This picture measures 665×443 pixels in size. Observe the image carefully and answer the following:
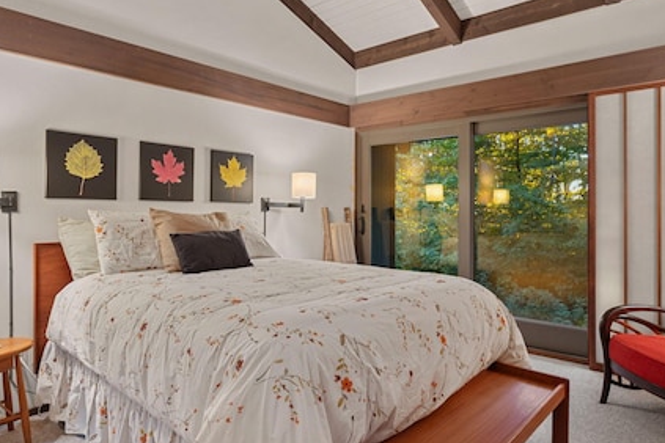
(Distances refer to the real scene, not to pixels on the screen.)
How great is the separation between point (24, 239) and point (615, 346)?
369 cm

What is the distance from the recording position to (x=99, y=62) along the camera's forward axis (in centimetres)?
318

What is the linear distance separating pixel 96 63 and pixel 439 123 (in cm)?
303

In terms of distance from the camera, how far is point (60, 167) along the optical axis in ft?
9.77

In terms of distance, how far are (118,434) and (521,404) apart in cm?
179

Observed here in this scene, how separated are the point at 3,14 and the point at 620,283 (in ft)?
14.9

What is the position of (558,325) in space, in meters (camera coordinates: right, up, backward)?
(1.94, -0.89, -3.83)

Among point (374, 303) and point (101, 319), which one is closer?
point (374, 303)

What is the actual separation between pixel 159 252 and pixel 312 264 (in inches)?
39.0

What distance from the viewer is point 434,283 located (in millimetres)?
2329

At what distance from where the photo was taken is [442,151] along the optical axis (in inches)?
180

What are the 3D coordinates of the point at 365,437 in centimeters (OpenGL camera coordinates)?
(12, -74, -156)

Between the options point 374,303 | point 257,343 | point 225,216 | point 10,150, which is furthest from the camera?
point 225,216

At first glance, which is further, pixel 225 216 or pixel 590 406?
pixel 225 216

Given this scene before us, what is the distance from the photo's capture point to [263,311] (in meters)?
1.74

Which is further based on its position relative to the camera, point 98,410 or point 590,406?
point 590,406

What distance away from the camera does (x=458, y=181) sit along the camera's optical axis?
4.42 metres

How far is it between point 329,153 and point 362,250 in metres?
1.17

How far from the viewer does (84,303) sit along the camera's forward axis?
97.2 inches

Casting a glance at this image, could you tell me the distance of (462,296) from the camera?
2.25 metres

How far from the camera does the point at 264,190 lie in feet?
14.1

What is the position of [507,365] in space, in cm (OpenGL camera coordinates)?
(94, -77, -241)

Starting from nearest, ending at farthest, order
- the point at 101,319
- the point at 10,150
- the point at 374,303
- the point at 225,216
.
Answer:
1. the point at 374,303
2. the point at 101,319
3. the point at 10,150
4. the point at 225,216
